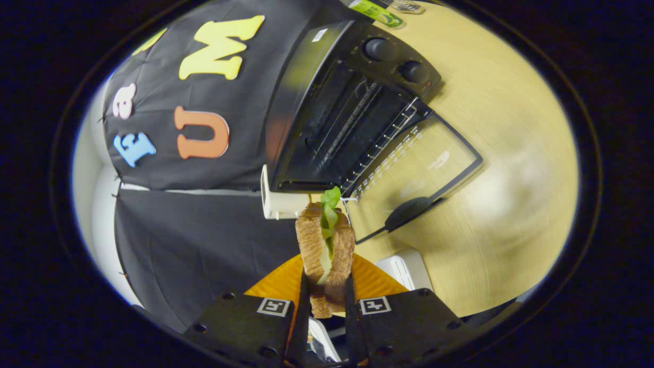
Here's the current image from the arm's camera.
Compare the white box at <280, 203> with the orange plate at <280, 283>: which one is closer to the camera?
That would be the orange plate.
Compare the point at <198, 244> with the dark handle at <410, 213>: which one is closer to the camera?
That would be the dark handle at <410, 213>.
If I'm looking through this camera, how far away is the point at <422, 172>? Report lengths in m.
It's 0.244 metres away.
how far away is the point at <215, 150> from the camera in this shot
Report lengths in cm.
71.3 centimetres, roughly.
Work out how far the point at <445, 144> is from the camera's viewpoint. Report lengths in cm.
About 21.0 centimetres.
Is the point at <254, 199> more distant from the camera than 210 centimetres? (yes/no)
no
